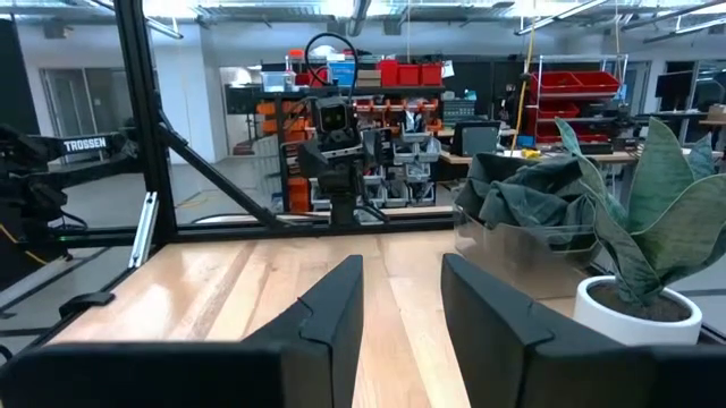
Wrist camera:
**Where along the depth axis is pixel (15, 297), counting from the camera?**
2.24 meters

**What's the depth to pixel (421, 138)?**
2.30 meters

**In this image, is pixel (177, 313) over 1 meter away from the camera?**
No

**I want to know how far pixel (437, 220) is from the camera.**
0.80 meters

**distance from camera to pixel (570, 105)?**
4.88 meters

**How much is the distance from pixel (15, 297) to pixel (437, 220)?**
2.76 meters

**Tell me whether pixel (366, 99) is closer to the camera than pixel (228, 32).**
Yes

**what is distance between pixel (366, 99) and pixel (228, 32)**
3.68 meters

